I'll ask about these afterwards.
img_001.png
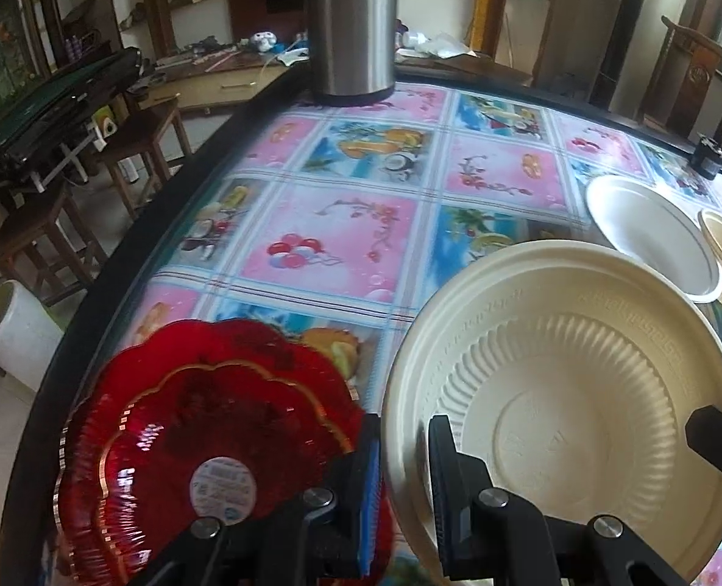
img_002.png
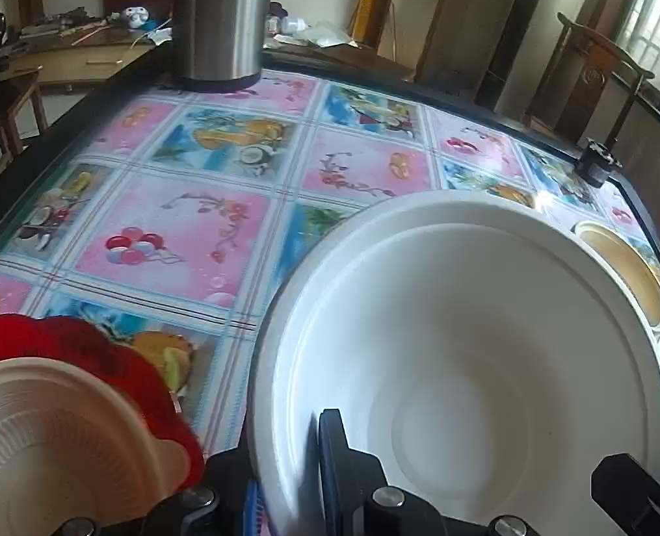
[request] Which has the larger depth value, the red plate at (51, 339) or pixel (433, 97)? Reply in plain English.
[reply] It's pixel (433, 97).
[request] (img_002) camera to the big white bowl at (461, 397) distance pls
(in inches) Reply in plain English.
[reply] That's 6.0 inches.
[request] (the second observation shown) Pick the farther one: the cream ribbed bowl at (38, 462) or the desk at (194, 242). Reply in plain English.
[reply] Farther: the desk
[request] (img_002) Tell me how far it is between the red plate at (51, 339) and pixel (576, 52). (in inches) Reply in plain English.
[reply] My estimate is 78.5 inches.
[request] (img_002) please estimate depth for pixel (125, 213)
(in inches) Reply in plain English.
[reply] Around 11.7 inches.
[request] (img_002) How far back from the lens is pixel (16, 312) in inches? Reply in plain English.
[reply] The depth is 8.4 inches.
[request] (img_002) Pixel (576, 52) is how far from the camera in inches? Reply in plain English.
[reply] Around 53.0 inches.
